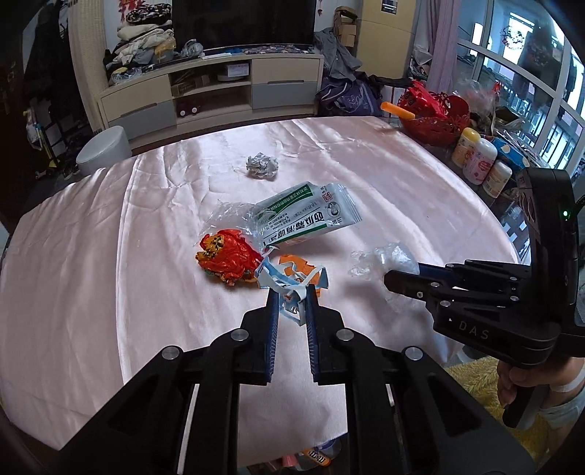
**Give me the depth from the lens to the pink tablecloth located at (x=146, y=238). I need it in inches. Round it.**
10

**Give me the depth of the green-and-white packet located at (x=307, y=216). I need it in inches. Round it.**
9

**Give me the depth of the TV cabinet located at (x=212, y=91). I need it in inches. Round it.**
49

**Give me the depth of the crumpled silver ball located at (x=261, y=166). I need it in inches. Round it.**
13

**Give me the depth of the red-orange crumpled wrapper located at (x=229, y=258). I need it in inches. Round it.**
8

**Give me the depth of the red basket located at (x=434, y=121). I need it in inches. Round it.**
15

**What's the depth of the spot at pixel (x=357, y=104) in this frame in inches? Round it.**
52

